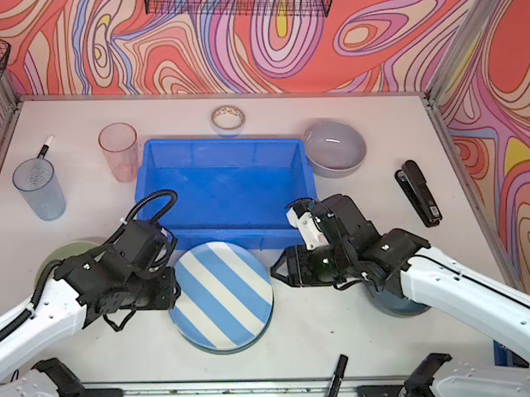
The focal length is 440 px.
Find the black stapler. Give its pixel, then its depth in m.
(410, 178), 1.011 m
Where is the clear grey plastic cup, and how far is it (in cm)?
(35, 179), 97.9 cm
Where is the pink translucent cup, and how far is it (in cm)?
(118, 141), 97.0 cm
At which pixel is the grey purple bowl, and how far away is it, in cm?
(339, 148), 110.0 cm
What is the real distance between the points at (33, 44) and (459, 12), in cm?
107.9
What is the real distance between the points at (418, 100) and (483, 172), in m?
0.273
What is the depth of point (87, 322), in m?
0.568
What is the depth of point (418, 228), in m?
0.993
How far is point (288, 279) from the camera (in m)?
0.748
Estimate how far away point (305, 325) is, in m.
0.852
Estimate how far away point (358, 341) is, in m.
0.830
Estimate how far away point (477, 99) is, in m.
1.102
